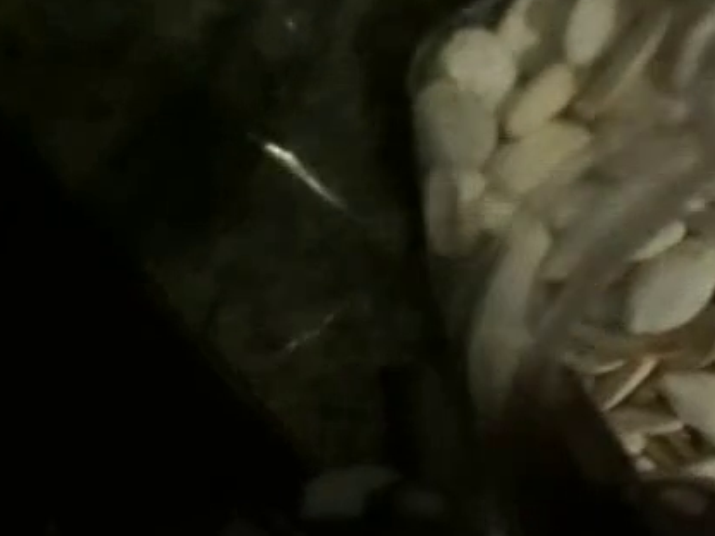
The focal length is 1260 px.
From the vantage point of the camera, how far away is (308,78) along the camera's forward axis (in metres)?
0.20

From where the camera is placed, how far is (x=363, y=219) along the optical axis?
21.5cm

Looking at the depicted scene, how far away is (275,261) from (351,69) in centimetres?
3.6

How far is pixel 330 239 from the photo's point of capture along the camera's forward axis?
21.6 centimetres

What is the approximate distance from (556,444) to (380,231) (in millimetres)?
74

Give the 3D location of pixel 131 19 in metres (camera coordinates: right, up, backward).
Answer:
(-0.032, 0.036, -0.180)

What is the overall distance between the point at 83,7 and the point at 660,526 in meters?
0.10

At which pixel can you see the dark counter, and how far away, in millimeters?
(186, 50), 186 millimeters

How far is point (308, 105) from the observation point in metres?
0.20

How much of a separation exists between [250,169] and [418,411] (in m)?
0.06

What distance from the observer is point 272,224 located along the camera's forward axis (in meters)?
0.21

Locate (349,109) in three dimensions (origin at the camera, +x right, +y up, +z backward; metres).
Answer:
(-0.001, 0.025, -0.203)

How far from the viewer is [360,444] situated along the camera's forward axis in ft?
0.80

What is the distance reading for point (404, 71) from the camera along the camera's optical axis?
0.662 ft

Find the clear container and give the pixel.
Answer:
(667, 188)

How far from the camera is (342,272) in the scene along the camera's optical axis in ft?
0.72
